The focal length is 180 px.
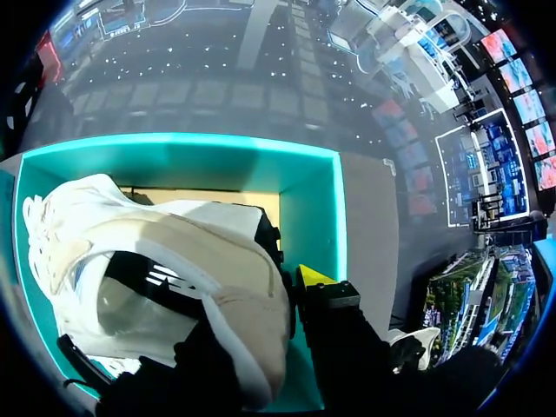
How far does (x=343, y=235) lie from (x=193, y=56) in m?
0.408

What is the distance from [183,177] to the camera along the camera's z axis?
17.3 cm

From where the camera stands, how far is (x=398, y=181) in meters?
0.382

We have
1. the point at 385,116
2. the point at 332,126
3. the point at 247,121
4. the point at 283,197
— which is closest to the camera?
the point at 283,197

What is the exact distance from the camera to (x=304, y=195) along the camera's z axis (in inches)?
7.38

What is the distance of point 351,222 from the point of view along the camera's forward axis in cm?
30.7

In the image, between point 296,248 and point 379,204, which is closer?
point 296,248

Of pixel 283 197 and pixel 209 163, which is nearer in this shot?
pixel 209 163

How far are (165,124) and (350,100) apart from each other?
1.255 feet

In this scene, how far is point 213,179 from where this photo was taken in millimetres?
184

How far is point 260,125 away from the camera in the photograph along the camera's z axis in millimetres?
277

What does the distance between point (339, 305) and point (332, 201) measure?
0.279 ft

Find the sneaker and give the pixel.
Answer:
[158,259]

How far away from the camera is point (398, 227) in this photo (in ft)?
1.159

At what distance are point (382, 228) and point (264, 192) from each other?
0.829 feet

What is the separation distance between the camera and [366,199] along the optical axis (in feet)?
1.071

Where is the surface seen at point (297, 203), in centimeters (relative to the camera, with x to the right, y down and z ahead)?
(1.7, 0.3, 20.2)

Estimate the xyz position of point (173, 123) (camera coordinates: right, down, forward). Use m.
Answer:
(-0.167, -0.118, 0.231)

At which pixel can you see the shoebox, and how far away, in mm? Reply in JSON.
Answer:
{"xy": [313, 200], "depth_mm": 169}
